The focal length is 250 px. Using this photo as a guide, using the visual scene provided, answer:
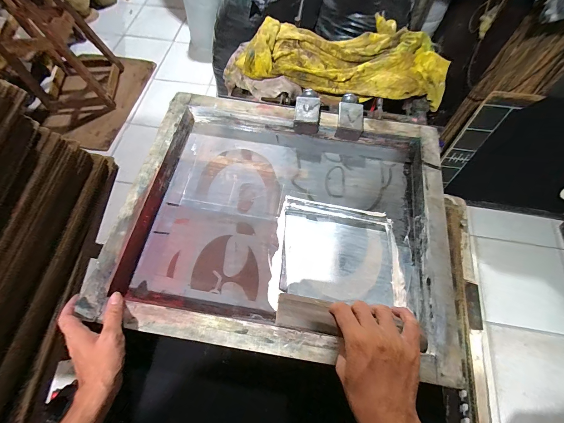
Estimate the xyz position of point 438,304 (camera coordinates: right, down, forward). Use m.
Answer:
(0.247, 0.146, 0.399)

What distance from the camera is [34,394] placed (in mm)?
513

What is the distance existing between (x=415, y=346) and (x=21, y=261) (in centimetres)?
68.9

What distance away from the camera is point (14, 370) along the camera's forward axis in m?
0.48

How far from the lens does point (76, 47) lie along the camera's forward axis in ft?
5.62

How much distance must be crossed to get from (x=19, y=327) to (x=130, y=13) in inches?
86.83

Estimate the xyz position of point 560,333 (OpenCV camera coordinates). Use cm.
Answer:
(115.0, 50.3, 104.5)

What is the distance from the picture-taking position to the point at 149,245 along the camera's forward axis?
18.17 inches

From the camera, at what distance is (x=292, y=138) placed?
0.57 m

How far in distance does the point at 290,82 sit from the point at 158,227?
1.391 ft

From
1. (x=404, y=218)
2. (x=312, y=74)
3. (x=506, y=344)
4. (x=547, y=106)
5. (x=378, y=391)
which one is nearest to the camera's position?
(x=378, y=391)

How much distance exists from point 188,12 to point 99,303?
5.956 ft

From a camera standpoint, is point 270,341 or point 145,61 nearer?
point 270,341

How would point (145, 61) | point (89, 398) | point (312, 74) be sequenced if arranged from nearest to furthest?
point (89, 398), point (312, 74), point (145, 61)

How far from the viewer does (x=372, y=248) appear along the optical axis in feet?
1.55

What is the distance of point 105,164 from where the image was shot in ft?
2.21

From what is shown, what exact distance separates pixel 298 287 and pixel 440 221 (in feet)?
0.91

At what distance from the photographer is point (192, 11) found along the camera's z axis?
152.4cm

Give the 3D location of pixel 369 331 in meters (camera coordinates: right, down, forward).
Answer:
(0.101, 0.138, 0.290)

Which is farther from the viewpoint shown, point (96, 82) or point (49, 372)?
point (96, 82)

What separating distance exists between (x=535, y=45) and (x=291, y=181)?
106.8 centimetres

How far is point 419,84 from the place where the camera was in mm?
577

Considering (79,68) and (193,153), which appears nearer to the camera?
(193,153)
